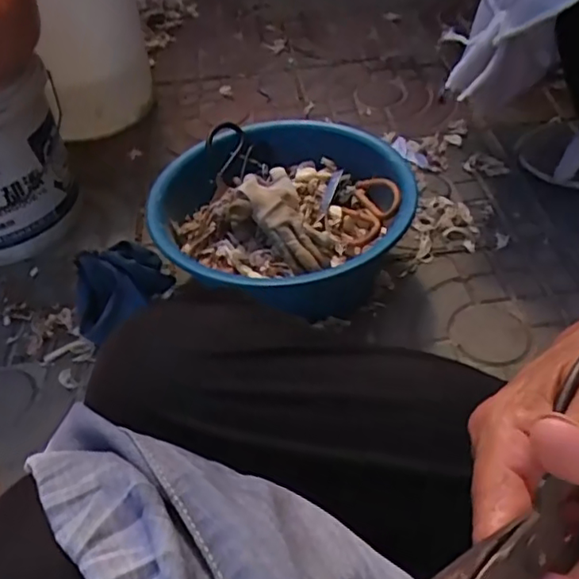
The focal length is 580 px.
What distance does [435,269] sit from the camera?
0.787 metres

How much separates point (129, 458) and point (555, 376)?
17.3 centimetres

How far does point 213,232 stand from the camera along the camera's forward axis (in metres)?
0.749

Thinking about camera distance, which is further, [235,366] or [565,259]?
[565,259]

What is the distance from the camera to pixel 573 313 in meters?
0.733

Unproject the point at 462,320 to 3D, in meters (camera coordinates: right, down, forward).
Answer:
(0.219, 0.039, 0.738)

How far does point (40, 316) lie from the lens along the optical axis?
31.16 inches

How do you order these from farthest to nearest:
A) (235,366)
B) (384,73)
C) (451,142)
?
(384,73), (451,142), (235,366)

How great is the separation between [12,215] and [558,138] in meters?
0.791

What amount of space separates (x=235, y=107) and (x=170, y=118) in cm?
12.9

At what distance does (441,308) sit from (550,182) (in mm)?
267

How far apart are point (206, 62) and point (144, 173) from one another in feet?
1.074

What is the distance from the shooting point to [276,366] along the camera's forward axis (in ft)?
0.933

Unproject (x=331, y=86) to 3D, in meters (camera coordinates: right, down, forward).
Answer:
(0.079, -0.377, 1.087)

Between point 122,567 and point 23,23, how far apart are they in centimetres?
71.8

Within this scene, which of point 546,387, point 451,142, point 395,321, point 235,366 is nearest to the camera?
point 546,387

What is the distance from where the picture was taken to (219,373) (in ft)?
0.911

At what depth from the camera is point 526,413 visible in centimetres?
21.6

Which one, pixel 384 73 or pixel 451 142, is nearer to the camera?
pixel 451 142

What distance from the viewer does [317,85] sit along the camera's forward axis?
110.6 centimetres

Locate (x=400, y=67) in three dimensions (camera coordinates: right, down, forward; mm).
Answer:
(204, -409, 1080)

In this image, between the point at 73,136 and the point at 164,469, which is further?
the point at 73,136

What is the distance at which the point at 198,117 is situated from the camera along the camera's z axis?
1.086 metres
